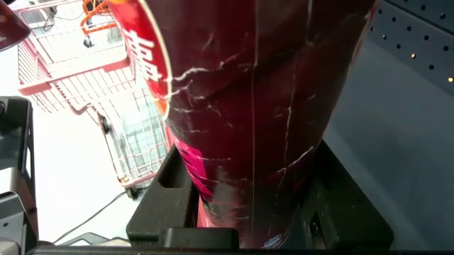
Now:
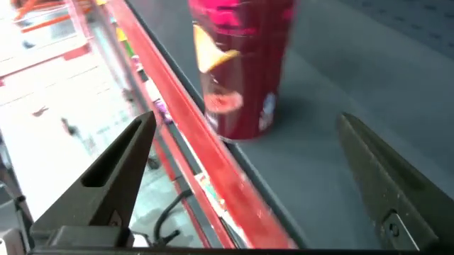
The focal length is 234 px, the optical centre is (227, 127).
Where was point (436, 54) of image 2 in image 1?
out of view
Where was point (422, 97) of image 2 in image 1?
out of view
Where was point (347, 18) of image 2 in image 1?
[406, 83]
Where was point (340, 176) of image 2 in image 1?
out of view
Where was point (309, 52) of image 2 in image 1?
[348, 129]
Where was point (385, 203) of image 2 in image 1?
on the gripper
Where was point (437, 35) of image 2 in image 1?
out of view
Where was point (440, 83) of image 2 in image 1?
out of view
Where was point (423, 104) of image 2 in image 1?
out of view
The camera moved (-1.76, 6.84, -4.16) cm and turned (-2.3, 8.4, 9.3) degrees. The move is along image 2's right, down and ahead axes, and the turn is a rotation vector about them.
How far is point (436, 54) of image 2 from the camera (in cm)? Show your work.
In image 1: out of view, so can't triangulate
Depth by eye ~ 28.7 cm
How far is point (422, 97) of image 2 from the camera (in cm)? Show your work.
In image 1: out of view, so can't triangulate
Depth by eye ~ 24.2 cm
